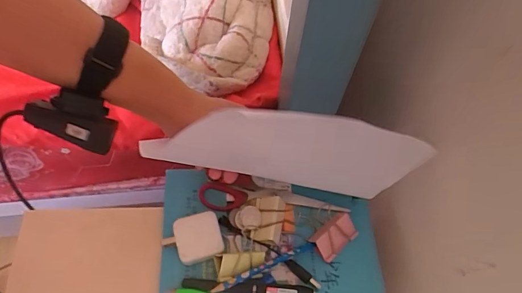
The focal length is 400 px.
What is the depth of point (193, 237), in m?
0.42
